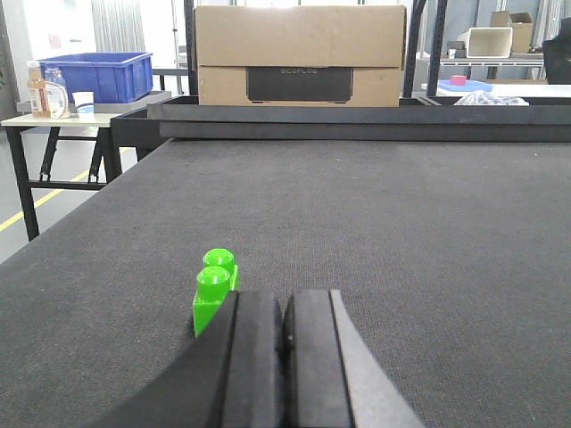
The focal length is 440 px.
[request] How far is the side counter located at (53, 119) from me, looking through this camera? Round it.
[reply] Depth: 1.4 m.
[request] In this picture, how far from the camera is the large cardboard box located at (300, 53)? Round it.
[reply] Somewhere near 1.0 m.
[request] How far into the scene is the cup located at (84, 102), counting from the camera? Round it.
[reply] That's 1.4 m.
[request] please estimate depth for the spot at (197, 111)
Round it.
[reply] Looks like 1.0 m.
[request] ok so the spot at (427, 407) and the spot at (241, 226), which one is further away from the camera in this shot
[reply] The spot at (241, 226) lies farther out.
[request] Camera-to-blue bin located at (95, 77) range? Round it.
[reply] 1.5 m from the camera.
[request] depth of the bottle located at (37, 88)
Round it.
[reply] That's 1.4 m.
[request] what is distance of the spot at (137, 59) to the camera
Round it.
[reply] The depth is 1.6 m.
